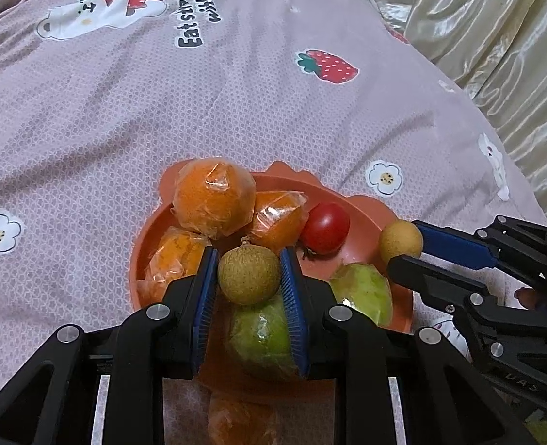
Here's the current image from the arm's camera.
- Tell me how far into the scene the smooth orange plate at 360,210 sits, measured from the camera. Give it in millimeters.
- Around 189 mm.
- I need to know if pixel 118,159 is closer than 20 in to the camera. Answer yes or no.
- Yes
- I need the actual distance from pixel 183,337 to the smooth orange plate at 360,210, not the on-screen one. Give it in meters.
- They're about 0.145 m apart.
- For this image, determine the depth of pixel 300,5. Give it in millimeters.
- I'd estimate 355 mm.
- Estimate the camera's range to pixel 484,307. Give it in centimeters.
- I'd estimate 10.5 cm.
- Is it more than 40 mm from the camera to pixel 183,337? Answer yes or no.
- Yes
